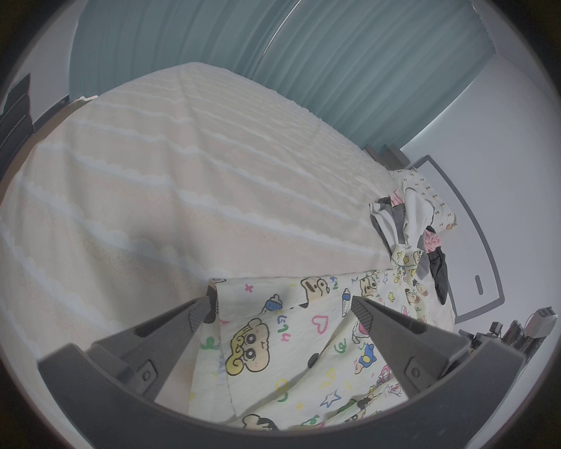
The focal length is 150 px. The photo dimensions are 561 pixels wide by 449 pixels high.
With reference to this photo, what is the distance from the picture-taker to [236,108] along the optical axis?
1.123 feet

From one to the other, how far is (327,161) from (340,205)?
0.618 ft

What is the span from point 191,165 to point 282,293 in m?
0.196

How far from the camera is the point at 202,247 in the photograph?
0.139 m

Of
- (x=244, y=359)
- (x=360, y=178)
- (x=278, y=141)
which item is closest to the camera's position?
(x=244, y=359)

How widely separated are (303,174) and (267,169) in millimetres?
88

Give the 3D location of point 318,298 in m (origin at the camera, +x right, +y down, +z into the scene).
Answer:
(0.045, 0.087, 0.165)

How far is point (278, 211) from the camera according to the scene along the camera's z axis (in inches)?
8.57

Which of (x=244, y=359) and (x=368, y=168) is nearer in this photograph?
(x=244, y=359)

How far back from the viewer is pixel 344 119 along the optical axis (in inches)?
42.62

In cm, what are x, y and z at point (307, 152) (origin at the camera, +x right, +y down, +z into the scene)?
(7.5, -19.9, 39.1)

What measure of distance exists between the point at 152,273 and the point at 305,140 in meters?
0.493

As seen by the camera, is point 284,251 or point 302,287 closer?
point 302,287

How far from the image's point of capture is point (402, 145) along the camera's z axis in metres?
1.343

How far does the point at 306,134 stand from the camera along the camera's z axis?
0.489 m

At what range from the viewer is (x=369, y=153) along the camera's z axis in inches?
54.73

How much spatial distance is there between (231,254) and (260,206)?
81 mm

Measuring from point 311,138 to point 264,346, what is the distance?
56.9 centimetres

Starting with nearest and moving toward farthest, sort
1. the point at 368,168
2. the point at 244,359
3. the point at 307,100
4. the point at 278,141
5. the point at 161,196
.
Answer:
the point at 244,359 → the point at 161,196 → the point at 278,141 → the point at 368,168 → the point at 307,100

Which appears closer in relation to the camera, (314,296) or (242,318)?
(242,318)

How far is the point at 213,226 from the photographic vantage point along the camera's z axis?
0.156 meters

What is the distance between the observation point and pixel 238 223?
17.4 cm

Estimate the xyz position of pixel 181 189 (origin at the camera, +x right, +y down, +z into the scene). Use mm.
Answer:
(-114, -41, 155)
